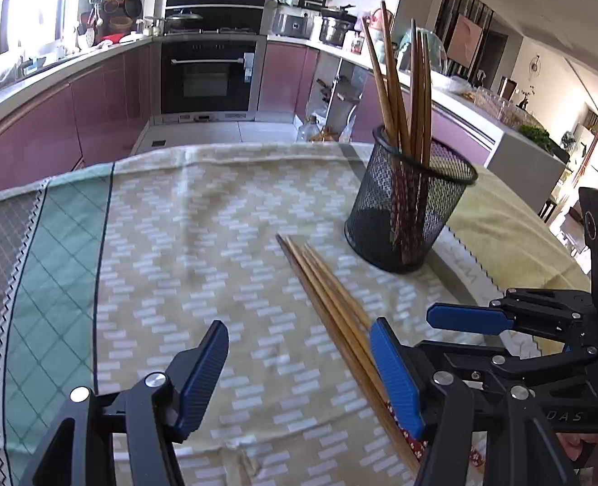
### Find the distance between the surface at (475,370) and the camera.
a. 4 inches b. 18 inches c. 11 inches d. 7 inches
a

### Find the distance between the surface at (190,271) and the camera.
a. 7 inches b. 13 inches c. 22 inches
a

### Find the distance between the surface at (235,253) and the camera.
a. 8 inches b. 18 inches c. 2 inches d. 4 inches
a

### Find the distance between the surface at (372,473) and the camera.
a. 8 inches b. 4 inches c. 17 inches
b

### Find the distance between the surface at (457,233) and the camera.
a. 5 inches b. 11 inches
b

